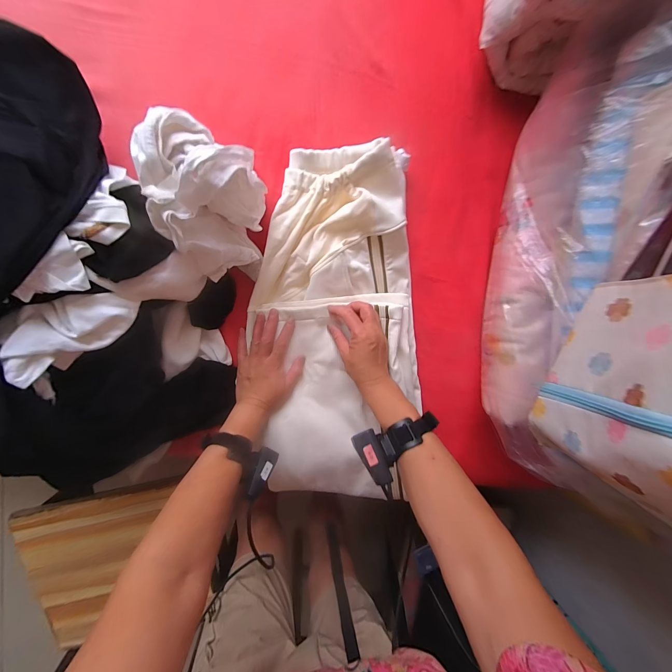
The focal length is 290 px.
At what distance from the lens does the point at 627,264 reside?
12.43 inches

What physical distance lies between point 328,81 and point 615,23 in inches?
13.93

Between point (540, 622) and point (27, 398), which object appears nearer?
point (540, 622)

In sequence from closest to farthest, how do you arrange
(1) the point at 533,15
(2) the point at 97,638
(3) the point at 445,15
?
(2) the point at 97,638 → (1) the point at 533,15 → (3) the point at 445,15

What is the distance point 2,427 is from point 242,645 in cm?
46.2

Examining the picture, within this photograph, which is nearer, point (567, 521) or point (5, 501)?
point (567, 521)

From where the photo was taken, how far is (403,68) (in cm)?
44.2

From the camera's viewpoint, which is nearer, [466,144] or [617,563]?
[466,144]

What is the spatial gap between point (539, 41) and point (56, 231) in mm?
673

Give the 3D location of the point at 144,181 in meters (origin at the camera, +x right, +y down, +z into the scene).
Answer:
(-0.211, -0.171, 0.319)

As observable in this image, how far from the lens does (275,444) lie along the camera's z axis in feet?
1.645

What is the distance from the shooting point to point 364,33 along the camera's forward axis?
432 mm

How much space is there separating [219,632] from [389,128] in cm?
86.4

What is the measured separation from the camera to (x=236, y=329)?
49.9 cm

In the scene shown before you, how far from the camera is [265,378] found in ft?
1.544

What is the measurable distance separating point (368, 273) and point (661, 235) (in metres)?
0.327

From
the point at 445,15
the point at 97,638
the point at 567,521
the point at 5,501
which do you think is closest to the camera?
the point at 97,638

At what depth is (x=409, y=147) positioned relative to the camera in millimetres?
477

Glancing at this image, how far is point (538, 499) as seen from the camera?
833 millimetres

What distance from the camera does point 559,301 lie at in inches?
14.85

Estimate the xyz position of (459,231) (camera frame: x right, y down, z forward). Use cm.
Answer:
(21.6, -18.3, 50.7)

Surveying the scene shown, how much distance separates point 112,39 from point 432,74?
0.464 metres

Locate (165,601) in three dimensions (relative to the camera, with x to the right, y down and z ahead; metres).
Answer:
(-0.142, 0.221, 0.242)
